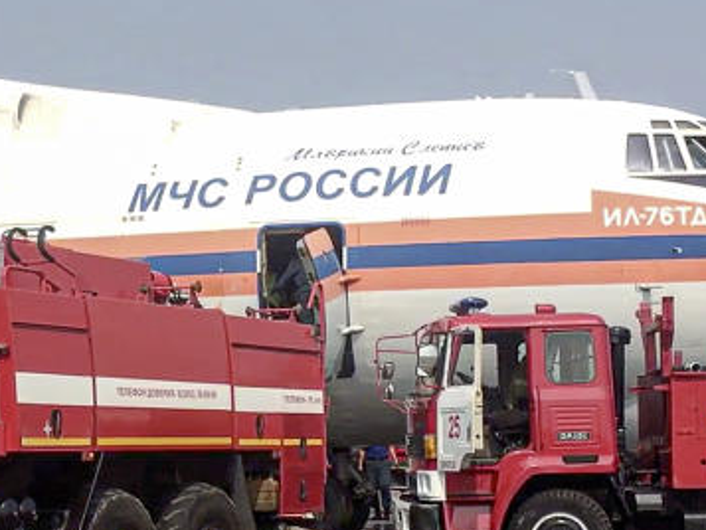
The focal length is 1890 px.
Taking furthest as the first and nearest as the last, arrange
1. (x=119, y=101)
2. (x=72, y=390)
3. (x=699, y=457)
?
(x=119, y=101) > (x=699, y=457) > (x=72, y=390)

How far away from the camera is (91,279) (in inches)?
488

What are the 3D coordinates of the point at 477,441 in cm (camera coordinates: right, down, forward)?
(104, 149, 1594)

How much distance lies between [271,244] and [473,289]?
1.93 m

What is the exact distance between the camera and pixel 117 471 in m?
11.7

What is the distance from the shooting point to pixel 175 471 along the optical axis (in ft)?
40.4

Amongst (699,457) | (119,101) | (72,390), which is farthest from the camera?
(119,101)

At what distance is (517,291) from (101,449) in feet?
21.9

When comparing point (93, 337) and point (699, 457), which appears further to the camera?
point (699, 457)

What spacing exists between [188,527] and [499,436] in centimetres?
483

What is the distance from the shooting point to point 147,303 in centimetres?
1233

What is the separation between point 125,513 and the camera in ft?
37.7

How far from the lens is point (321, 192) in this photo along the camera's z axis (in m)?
17.8

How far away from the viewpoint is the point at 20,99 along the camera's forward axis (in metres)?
20.5

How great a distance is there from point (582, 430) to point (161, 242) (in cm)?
465

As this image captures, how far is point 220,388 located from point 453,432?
3873 mm

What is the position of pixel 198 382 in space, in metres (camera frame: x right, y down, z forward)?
(-1.01, 0.77, 12.34)

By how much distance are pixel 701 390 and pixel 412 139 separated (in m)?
3.84

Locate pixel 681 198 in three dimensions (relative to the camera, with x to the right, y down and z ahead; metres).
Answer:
(2.92, -0.59, 17.25)

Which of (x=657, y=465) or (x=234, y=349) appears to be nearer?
(x=234, y=349)

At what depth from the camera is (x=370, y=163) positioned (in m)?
17.9

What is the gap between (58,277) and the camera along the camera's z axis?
11812 mm

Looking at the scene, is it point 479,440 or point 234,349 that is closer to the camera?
point 234,349
